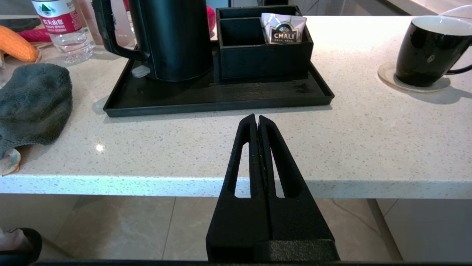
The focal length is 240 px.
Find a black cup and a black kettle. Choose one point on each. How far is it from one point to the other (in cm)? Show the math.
Black cup: at (427, 48), depth ≈ 37.9 cm
Black kettle: at (173, 37), depth ≈ 38.8 cm
Offset across the image ≈ 41.0 cm
Depth offset = 38.8 - 37.9 = 0.9 cm
Straight-line distance = √(offset across the image² + depth offset²) = √(41.0² + 0.9²) = 41.0 cm
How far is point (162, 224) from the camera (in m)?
1.147
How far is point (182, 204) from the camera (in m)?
1.216
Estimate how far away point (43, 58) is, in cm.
50.4
